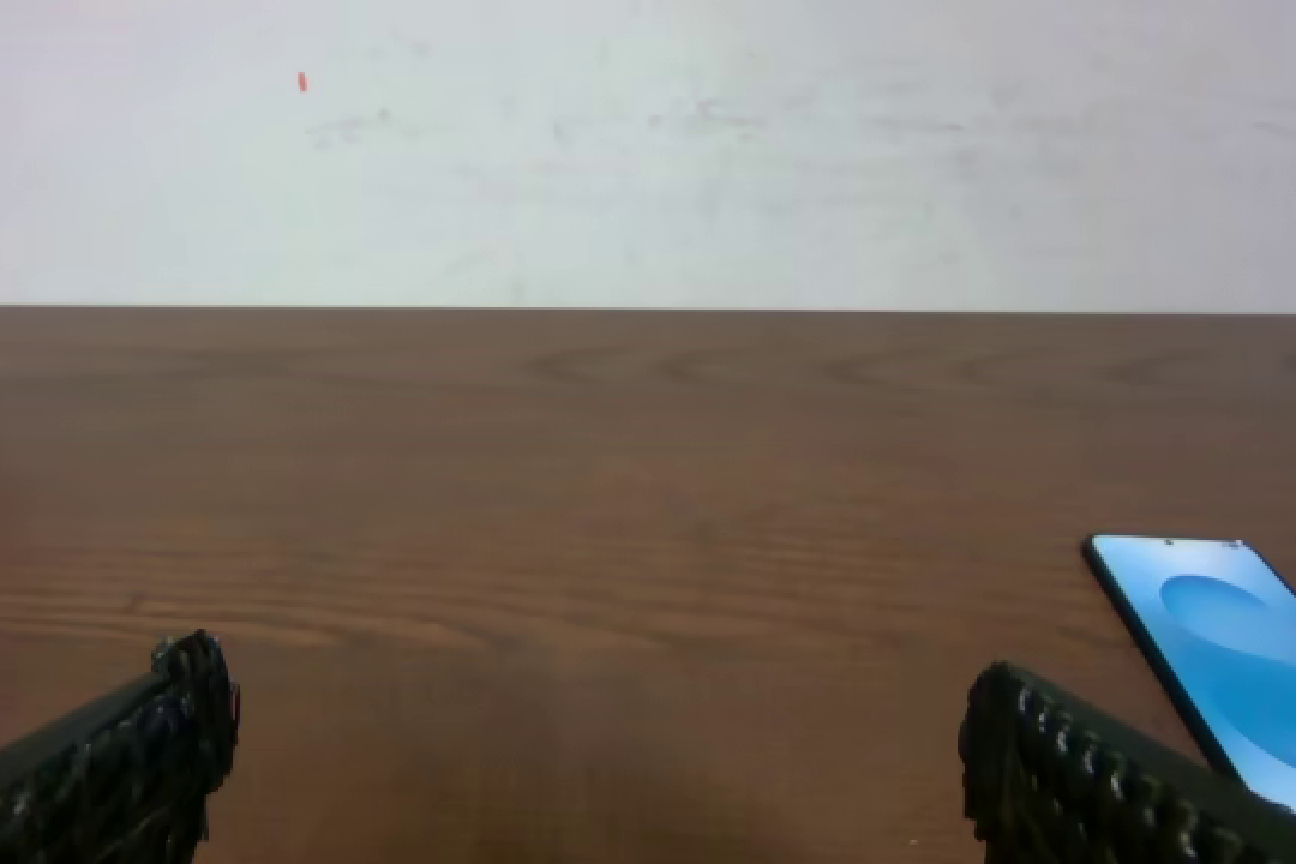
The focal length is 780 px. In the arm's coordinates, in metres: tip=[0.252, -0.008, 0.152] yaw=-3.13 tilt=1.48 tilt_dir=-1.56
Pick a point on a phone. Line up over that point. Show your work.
Phone: at (1256, 670)
Where the gripper would land: below the picture
Offset right in the picture ≈ 0.258 m
Offset up in the picture ≈ 0.144 m
Picture right, in the arm's axes = (cos(yaw), sin(yaw)) = (cos(-3.13), sin(-3.13)) = (-1.000, -0.012)
Picture up, in the arm's axes = (-sin(yaw), cos(yaw)) = (0.012, -1.000)
Move = offset right × picture right + offset up × picture up = 0.258 × (-1.000, -0.012) + 0.144 × (0.012, -1.000) = (-0.256, -0.147) m
Goal = tip + move = (0.252, -0.008) + (-0.256, -0.147) = (-0.004, -0.155) m
Length of the move = √((-0.256)² + (-0.147)²) = 0.295 m
Lined up before the move (within 0.02 m)? 0.295 ≥ 0.02, so no
